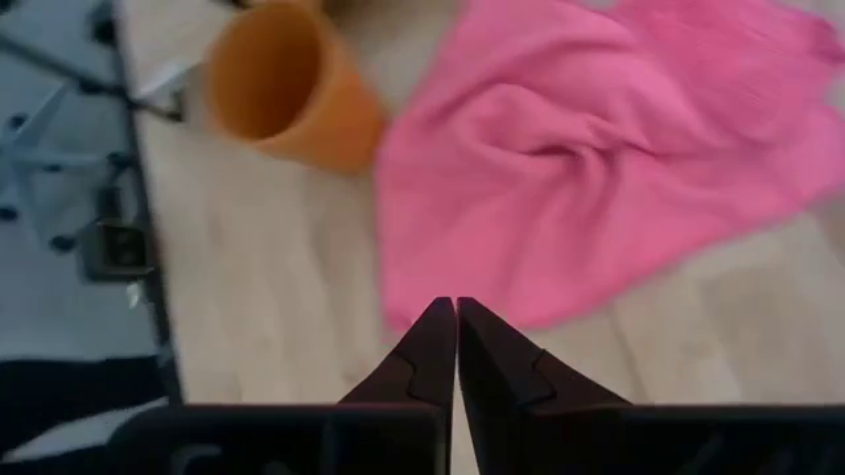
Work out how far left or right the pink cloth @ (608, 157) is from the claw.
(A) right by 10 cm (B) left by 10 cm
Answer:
A
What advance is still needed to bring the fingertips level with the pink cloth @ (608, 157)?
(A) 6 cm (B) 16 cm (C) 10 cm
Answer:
B
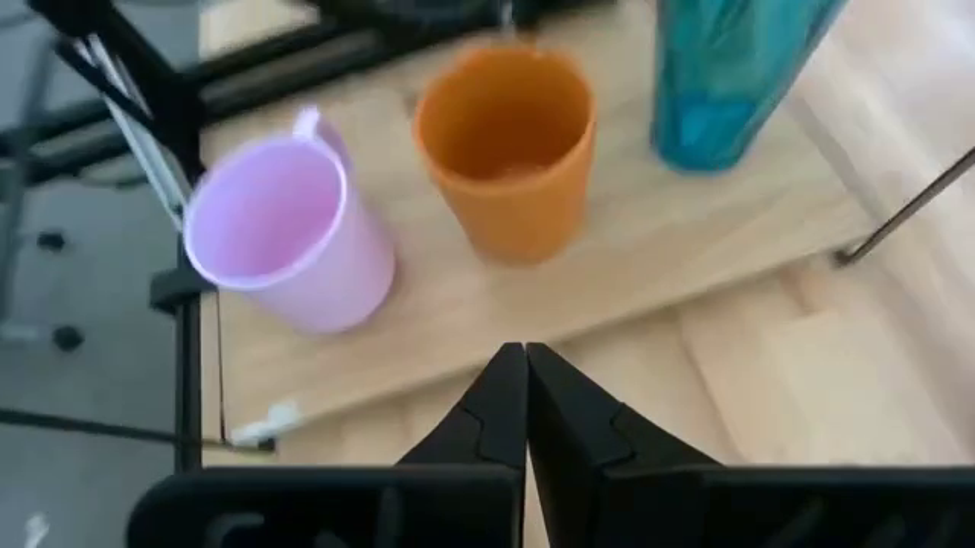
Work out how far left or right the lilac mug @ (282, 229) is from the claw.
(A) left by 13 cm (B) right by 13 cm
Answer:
A
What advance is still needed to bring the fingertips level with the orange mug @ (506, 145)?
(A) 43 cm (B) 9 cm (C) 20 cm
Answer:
C
